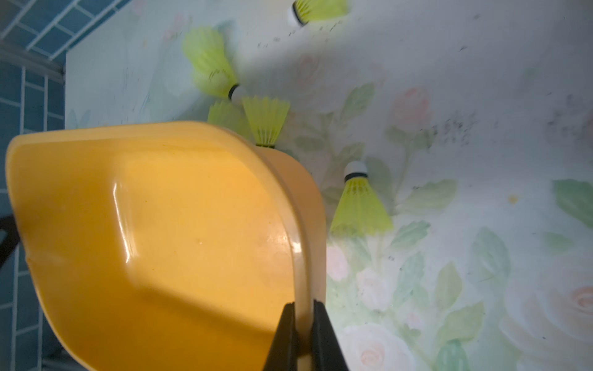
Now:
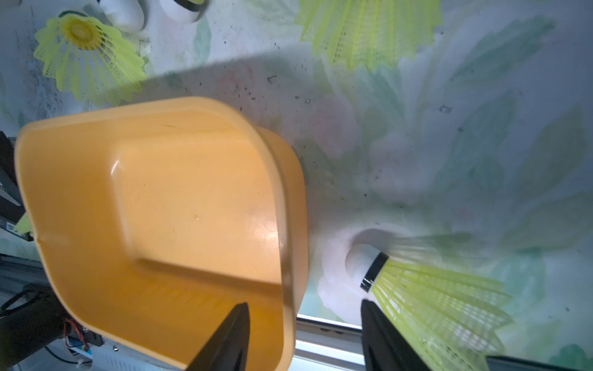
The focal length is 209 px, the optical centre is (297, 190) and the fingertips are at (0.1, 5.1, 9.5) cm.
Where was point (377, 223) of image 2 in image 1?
[366, 323]
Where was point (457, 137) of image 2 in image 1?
[400, 273]
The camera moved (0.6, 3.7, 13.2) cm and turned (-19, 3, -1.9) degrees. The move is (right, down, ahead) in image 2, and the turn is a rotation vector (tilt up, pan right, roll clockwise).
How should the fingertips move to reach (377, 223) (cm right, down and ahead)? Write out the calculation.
Same point in image 1: (366, 323)
Lens distortion: small
Corrected for the turn = (366, 323) rotated by (19, -3, 1.9) degrees = (343, 241)
Parallax in x = 343 - 377 = -34 px
Pixels from centre = 343 - 297 = 46 px
Depth = (focal length × move right - pixels from centre × move ahead) / parallax = (209 × 0.6 - 46 × 13.2) / (-34) = (125.4 - 607.2) / (-34) = -481.8 / (-34) = 14.2 cm
Right of the camera ≈ 5.5 cm
Down from the camera ≈ 2.1 cm
Offset = (right, down, depth) - fingertips = (5.5, 2.1, 14.2) - (0.1, 5.1, 9.5) = (5.4, -3.0, 4.7) cm
Between the fingers? no
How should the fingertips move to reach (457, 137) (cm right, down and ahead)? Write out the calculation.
Same point in image 1: (400, 273)
Lens distortion: small
Corrected for the turn = (400, 273) rotated by (19, -3, 1.9) degrees = (379, 202)
Parallax in x = 379 - 457 = -78 px
Pixels from centre = 379 - 297 = 82 px
Depth = (focal length × move right - pixels from centre × move ahead) / parallax = (209 × 0.6 - 82 × 13.2) / (-78) = (125.4 - 1082.4) / (-78) = -957 / (-78) = 12.3 cm
Right of the camera = (x - centre x) × depth / focal length = (457 - 297) × 12.3 / 209 = 9.4 cm
Down from the camera = (y - centre y) × depth / focal length = (137 - 190) × 12.3 / 209 = -3.1 cm
Offset = (right, down, depth) - fingertips = (9.4, -3.1, 12.3) - (0.1, 5.1, 9.5) = (9.3, -8.2, 2.8) cm
Between the fingers? no
